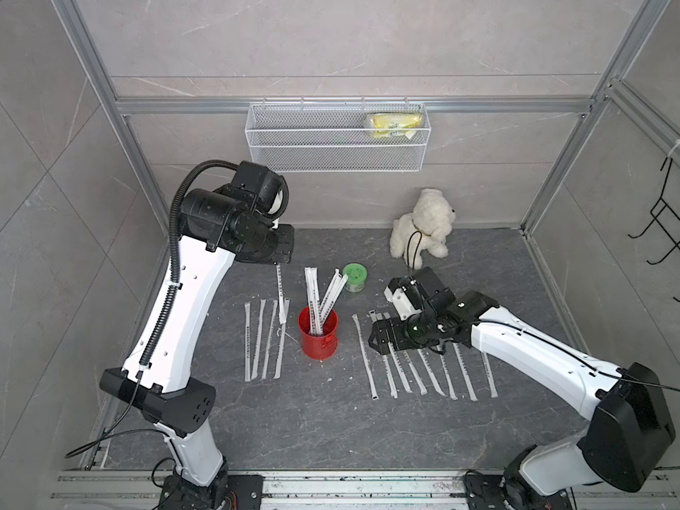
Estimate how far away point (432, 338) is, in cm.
68.9
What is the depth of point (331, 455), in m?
0.804
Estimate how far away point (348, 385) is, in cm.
89.7
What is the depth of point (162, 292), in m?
0.449
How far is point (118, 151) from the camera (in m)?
0.996
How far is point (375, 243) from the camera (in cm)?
118.6
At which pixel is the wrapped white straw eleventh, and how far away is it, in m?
(261, 318), 1.008 m
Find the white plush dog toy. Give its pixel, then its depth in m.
(431, 218), 0.993 m
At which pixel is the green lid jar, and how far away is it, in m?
(357, 273), 1.051 m
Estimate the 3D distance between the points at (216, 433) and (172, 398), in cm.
47.0
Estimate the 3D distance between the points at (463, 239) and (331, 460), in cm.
76.5
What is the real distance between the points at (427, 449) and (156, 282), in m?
0.893
